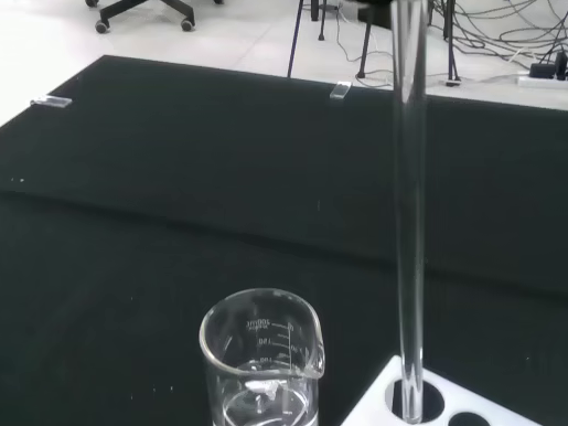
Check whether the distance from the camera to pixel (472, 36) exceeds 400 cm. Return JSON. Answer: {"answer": false}
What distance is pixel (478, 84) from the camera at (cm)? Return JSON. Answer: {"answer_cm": 257.8}
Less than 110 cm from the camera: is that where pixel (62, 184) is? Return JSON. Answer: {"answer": true}
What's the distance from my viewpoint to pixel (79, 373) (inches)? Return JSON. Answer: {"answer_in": 19.0}
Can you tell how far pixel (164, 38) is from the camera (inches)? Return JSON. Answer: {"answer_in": 117.2}
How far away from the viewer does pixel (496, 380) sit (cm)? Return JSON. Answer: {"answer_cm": 46.6}
